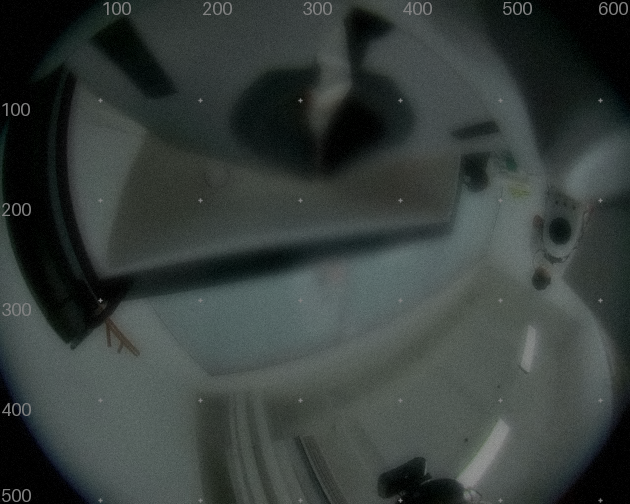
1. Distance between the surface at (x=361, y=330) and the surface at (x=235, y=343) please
96.4 cm
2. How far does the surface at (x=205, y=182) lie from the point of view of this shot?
21.2 cm
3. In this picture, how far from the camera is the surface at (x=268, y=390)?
110.1 cm
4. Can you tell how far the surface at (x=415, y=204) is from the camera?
19.5 cm
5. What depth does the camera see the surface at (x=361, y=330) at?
115.9 cm
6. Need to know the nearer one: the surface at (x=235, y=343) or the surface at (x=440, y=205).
the surface at (x=440, y=205)
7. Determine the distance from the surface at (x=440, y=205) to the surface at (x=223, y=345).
111.8 cm
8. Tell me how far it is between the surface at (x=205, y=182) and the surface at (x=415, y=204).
35.3 cm
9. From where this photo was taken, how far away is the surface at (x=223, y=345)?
73.7 cm
